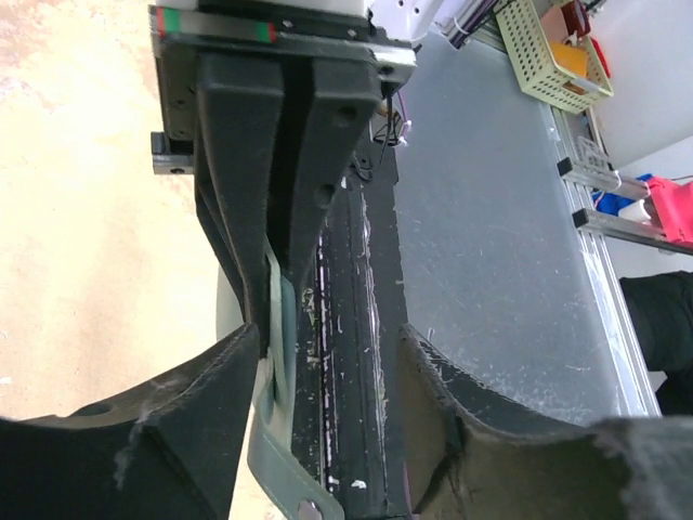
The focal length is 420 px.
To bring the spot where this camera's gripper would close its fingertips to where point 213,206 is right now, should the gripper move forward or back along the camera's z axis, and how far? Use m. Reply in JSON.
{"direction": "forward", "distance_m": 0.025}

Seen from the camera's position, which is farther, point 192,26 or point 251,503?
point 251,503

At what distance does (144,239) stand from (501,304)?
465mm

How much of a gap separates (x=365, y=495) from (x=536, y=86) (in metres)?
0.79

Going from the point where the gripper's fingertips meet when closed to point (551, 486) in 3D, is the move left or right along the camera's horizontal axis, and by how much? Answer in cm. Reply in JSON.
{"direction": "right", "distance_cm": 3.2}

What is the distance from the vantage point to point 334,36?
127mm

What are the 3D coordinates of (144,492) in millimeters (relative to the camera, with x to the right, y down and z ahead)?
(-33, 37, 67)

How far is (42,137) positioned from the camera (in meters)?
0.40

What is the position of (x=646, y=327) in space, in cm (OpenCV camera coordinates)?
(57.4, 12.4, 81.1)

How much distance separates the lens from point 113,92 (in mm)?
452

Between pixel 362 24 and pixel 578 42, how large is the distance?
38.19 inches

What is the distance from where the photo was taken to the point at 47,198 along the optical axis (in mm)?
383

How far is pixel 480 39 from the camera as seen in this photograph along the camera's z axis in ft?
2.81

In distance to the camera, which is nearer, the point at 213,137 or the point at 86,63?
the point at 213,137

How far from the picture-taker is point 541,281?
2.170 ft

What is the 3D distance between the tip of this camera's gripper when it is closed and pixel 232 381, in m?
0.04

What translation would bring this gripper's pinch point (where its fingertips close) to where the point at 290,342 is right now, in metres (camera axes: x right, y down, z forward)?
(-0.017, 0.007, 0.023)

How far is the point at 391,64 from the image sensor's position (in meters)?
0.14

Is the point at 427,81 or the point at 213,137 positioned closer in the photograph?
the point at 213,137

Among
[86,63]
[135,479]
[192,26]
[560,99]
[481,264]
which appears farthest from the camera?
[560,99]

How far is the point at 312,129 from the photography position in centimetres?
12.6

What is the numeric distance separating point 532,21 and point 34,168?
87.2 cm

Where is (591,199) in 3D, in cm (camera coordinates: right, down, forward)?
(47.7, -12.7, 83.1)

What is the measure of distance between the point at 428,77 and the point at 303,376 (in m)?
0.56

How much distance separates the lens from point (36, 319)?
0.35 meters

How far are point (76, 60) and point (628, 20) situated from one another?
3133mm

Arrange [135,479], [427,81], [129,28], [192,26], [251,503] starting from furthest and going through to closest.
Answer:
[427,81] > [129,28] > [251,503] > [192,26] > [135,479]
